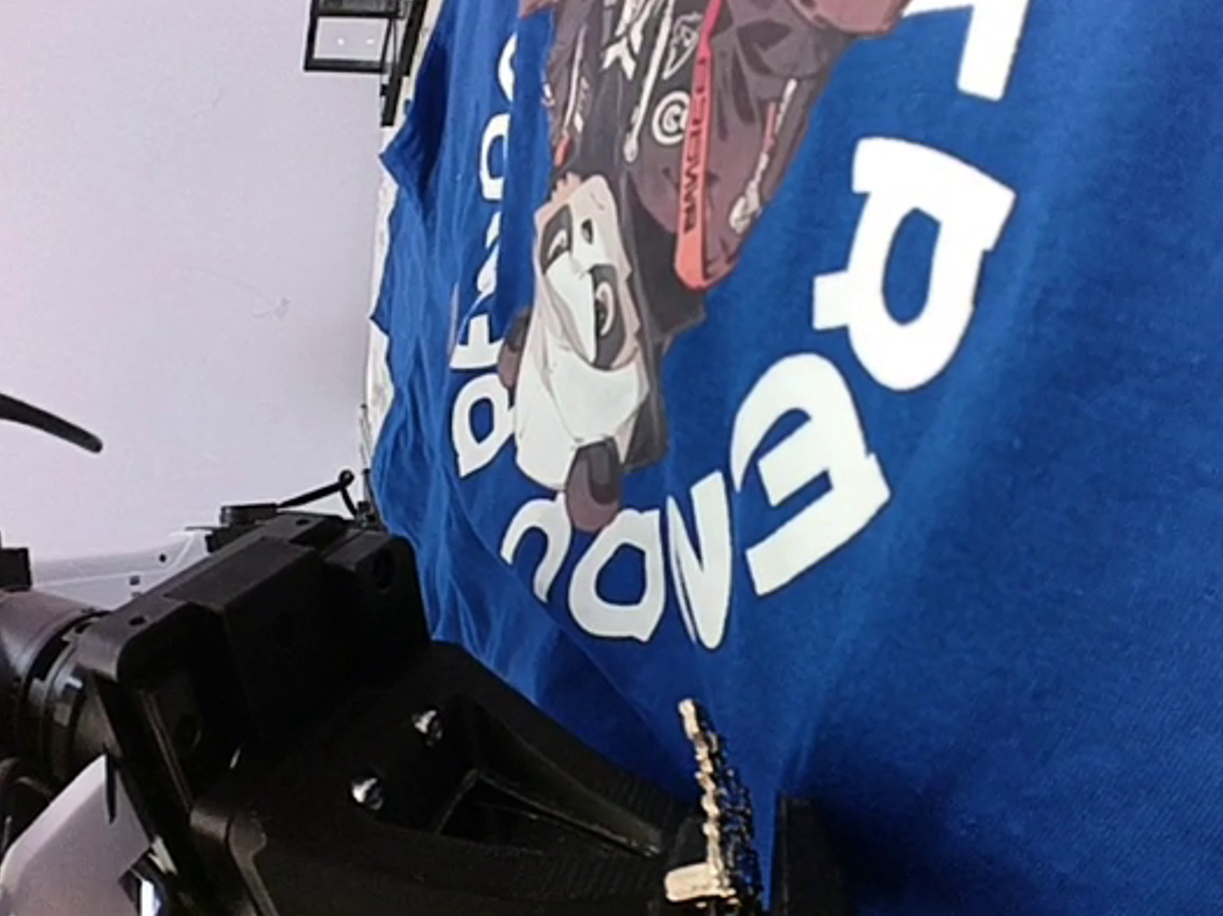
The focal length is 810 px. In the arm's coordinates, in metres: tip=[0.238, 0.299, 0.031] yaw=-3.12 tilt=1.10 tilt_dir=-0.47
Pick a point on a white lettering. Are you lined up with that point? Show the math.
White lettering: at (902, 175)
Spot straight below the gripper: (835, 817)
Error right in the image ≈ 0.010 m
Error up in the image ≈ 0.085 m
Image right, in the arm's axes = (cos(yaw), sin(yaw)) = (cos(-3.12), sin(-3.12)) = (-1.000, -0.022)
Image up, in the arm's axes = (-sin(yaw), cos(yaw)) = (0.022, -1.000)
Move = error right × image right + error up × image up = 0.010 × (-1.000, -0.022) + 0.085 × (0.022, -1.000) = (-0.008, -0.085) m
New position = tip + move = (0.238, 0.299) + (-0.008, -0.085) = (0.230, 0.214) m
Length of the move = √((-0.008)² + (-0.085)²) = 0.085 m
Lined up (within 0.02 m)? 0.085 ≥ 0.02, so no
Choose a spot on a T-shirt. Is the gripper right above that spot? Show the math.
T-shirt: at (928, 311)
Spot straight below the gripper: (835, 817)
Error right in the image ≈ 0.013 m
Error up in the image ≈ 0.067 m
Image right, in the arm's axes = (cos(yaw), sin(yaw)) = (cos(-3.12), sin(-3.12)) = (-1.000, -0.022)
Image up, in the arm's axes = (-sin(yaw), cos(yaw)) = (0.022, -1.000)
Move = error right × image right + error up × image up = 0.013 × (-1.000, -0.022) + 0.067 × (0.022, -1.000) = (-0.012, -0.067) m
New position = tip + move = (0.238, 0.299) + (-0.012, -0.067) = (0.226, 0.232) m
Length of the move = √((-0.012)² + (-0.067)²) = 0.068 m
Lined up (within 0.02 m)? 0.068 ≥ 0.02, so no
